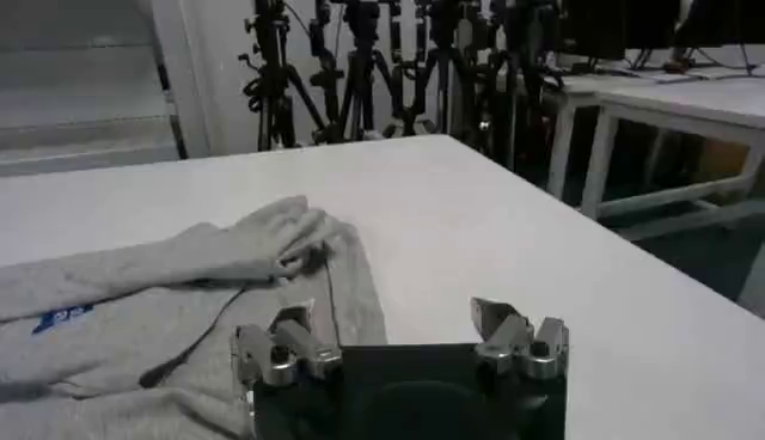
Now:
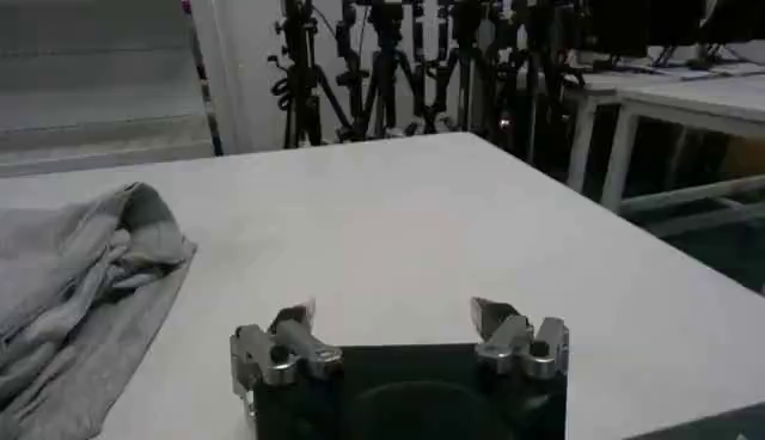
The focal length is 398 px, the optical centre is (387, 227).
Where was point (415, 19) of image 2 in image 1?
[392, 19]
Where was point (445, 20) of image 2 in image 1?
[422, 20]
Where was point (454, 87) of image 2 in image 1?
[433, 89]
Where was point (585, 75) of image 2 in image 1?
[564, 78]
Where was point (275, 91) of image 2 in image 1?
[247, 92]
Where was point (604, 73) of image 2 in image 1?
[582, 75]
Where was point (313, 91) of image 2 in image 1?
[286, 91]
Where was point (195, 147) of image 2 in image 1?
[159, 150]
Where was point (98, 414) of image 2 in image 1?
out of view
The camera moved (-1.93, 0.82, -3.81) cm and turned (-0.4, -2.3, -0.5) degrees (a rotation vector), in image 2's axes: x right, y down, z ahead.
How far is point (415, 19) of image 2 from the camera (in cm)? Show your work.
In image 1: (392, 19)
Lens distortion: small
With the camera's turn undone = (392, 19) rotated by (0.4, 2.3, 0.5) degrees = (410, 15)
Shift in x = 410 - 415 = -5 px, too small to triangulate
Estimated depth ~ 127.5 cm
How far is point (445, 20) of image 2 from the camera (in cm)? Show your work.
In image 1: (422, 20)
Lens distortion: small
With the camera's turn undone = (422, 20) rotated by (0.4, 2.3, 0.5) degrees = (440, 16)
Shift in x = 440 - 445 = -5 px, too small to triangulate
Estimated depth ~ 139.0 cm
